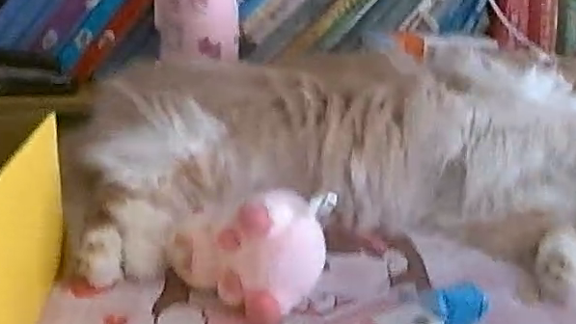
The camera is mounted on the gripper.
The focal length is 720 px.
Prompt: To put a marker next to the fluffy cat on the side farthest from the pink plush toy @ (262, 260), should it go on the right or left of the fluffy cat in the photo?
Response: right

Prompt: If you number the objects in this photo along a horizontal line so that the fluffy cat gets a smaller number than the pink plush toy, do you start counting from the right or left?
Response: right

Prompt: After rotating the image 180 degrees, would the fluffy cat be shown higher than the pink plush toy?
Response: no

